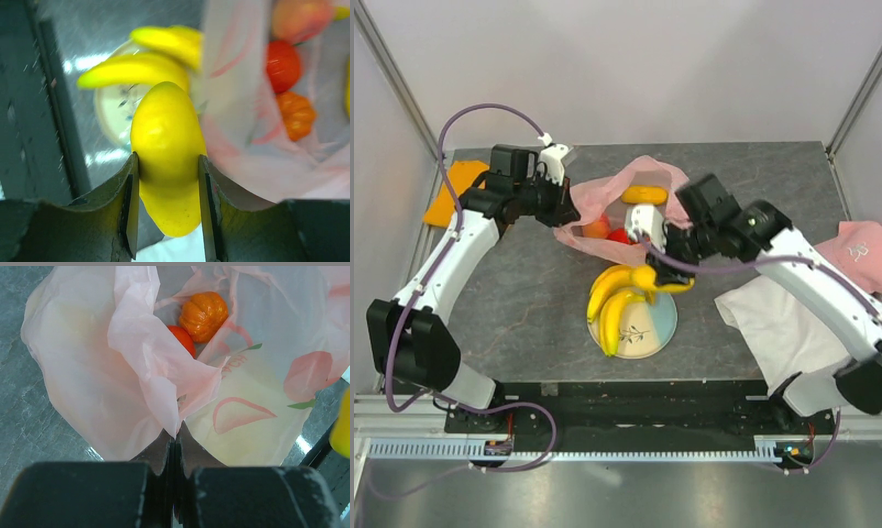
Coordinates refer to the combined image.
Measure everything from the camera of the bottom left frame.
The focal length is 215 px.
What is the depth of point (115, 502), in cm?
3.0
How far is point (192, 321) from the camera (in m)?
0.317
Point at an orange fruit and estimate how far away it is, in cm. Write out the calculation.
Location: (203, 315)
Opposite edges: (187, 331), (221, 297)
Apparent size = √((221 − 187)² + (331 − 297)²) = 48 px
Actual size ≈ 7.3 cm
Distance = focal length × actual size ÷ apparent size = 215 × 7.3 ÷ 48 = 32.7 cm
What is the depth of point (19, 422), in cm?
30.1
